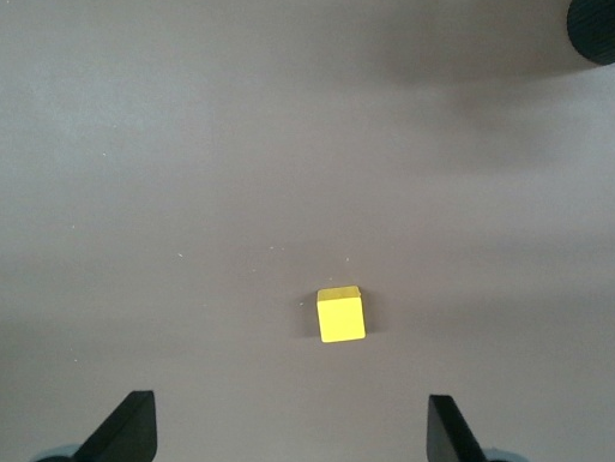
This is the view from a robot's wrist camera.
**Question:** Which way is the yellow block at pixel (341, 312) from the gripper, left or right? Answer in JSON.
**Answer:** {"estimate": "right"}

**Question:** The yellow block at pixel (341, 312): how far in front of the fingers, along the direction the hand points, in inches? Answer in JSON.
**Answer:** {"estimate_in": 14}

